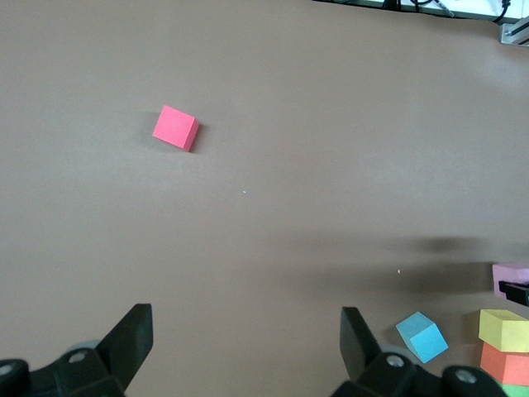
(1) What's the z-distance of the yellow block near 504,328 from the camera? No need to be exact. Don't use digits.
Solution: sixty-three centimetres
(2) What's the z-distance of the orange block near 504,364 from the camera? No need to be exact. Don't use digits.
Solution: sixty-four centimetres
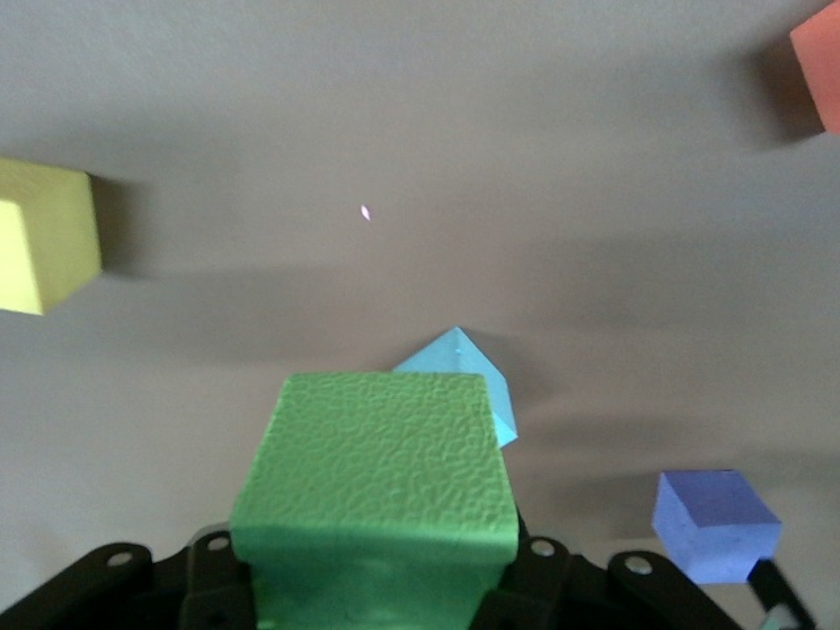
(3) What's the z-distance of the purple block near 715,525 from the camera? No need to be exact. Don't use digits.
Solution: thirty-six centimetres
(4) What's the z-distance of the green block near 376,483 from the camera? No need to be exact. Don't use digits.
Solution: eleven centimetres
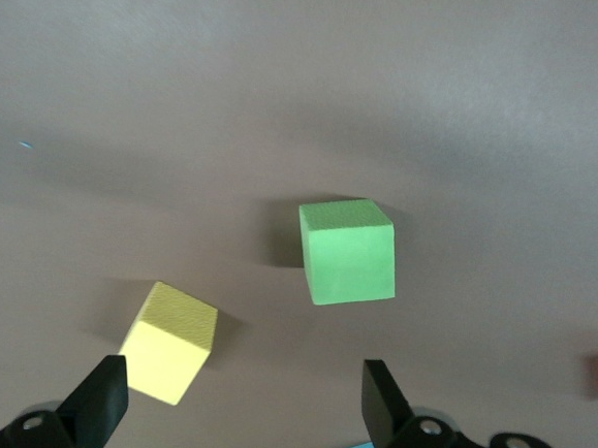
(5) What's the z-distance of the yellow block near 167,342 from the camera? No need to be exact. Don't use digits.
Solution: thirty centimetres
(6) What's the z-distance of the green block near 347,251 from the camera? No need to be exact. Don't use digits.
Solution: twenty-eight centimetres
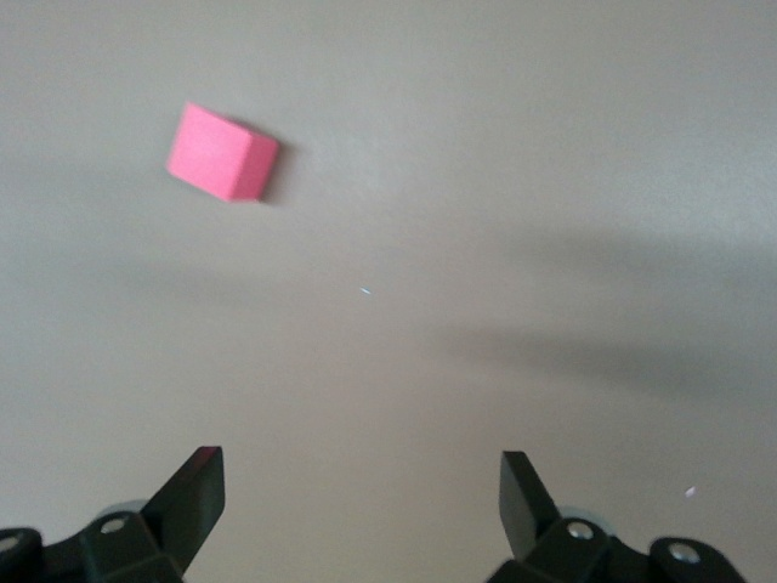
(7) What's the z-distance of the red block from the camera? No need to be exact. Don't use digits.
Solution: thirty-nine centimetres
